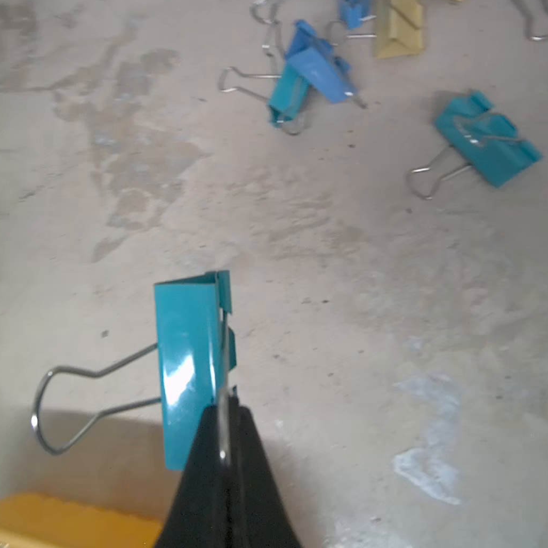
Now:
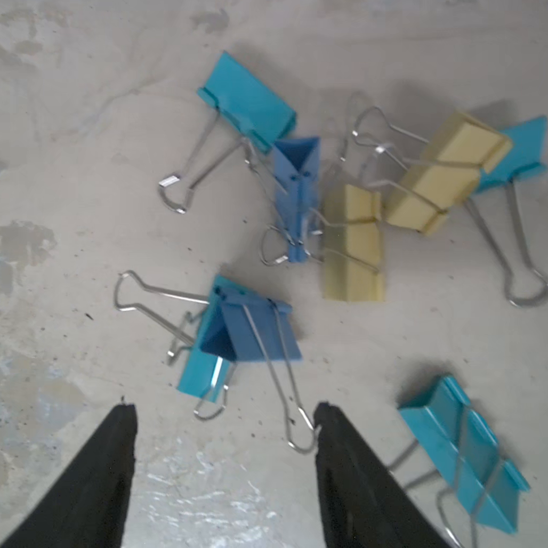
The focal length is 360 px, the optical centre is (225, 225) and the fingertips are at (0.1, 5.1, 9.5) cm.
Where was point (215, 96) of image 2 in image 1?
out of view
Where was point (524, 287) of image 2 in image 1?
[543, 26]
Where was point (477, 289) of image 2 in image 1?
[502, 35]
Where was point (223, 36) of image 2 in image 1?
out of view
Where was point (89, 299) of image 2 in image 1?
[203, 89]
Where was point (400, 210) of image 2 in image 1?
out of view
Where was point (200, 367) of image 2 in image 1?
[283, 90]
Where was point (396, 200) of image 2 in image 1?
out of view
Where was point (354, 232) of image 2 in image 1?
out of view
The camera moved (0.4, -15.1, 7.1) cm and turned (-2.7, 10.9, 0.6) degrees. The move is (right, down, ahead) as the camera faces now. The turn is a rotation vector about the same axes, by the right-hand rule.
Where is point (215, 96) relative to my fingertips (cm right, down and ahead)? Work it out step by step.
Match in image 1: out of view, so can't triangulate
Estimated depth ≈ 19.4 cm
Right of the camera ≈ -0.6 cm
Down from the camera ≈ -6.5 cm
Offset = (right, down, depth) - fingertips = (-0.6, -6.5, 19.4) - (0.1, 5.1, 9.5) = (-0.7, -11.6, 9.9) cm
Would closing now pinch that exact spot? no
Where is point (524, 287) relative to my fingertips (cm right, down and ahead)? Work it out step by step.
Match in image 1: (543, 26)
Lens distortion: small, but non-square pixels can throw off triangulation
Estimated depth ≈ 17.2 cm
Right of the camera ≈ 14.3 cm
Down from the camera ≈ 2.8 cm
Offset = (right, down, depth) - fingertips = (14.3, 2.8, 17.2) - (0.1, 5.1, 9.5) = (14.2, -2.3, 7.7) cm
Would closing now pinch that exact spot? no
